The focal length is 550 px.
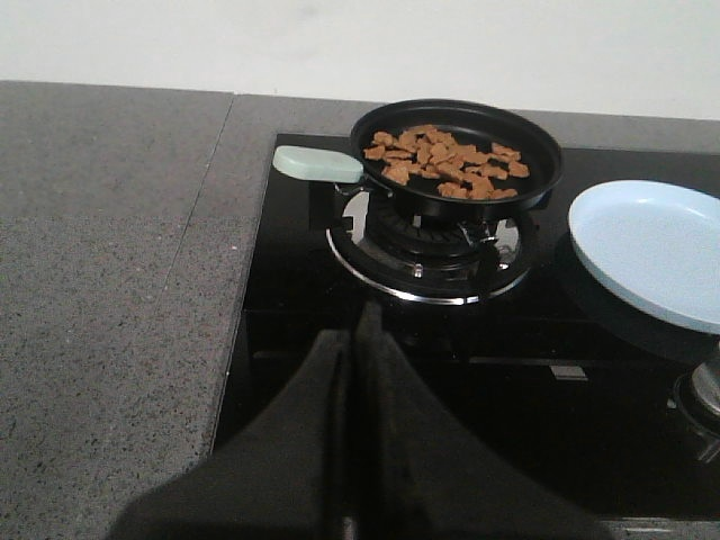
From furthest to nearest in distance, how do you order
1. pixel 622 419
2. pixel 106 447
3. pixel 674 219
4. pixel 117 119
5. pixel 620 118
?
pixel 620 118, pixel 117 119, pixel 674 219, pixel 622 419, pixel 106 447

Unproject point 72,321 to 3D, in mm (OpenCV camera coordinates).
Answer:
(-200, 53, 385)

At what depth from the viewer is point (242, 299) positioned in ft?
1.34

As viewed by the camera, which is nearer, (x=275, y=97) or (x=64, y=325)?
(x=64, y=325)

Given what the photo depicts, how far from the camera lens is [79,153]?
0.55m

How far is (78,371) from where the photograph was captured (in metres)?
0.35

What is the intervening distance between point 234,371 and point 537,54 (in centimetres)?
52.3

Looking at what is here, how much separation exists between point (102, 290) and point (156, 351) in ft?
0.25

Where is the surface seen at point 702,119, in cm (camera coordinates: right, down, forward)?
(44.2, -16.2, 71.9)

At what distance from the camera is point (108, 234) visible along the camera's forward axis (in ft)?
1.51

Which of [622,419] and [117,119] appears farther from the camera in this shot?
[117,119]

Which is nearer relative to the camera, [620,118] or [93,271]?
[93,271]

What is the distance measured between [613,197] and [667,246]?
0.07m

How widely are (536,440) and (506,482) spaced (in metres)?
0.29

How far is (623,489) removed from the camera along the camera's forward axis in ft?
1.02

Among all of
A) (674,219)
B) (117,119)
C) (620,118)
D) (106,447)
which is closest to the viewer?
(106,447)

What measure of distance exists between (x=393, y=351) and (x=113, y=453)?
269mm

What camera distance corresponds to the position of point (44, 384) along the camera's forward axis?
345mm

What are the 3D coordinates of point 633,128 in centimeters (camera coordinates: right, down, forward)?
(33.6, -14.3, 68.4)

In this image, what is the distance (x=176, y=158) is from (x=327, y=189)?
0.701 ft

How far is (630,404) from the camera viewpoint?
357 millimetres

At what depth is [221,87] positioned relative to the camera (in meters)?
0.68

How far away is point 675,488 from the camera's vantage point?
314mm
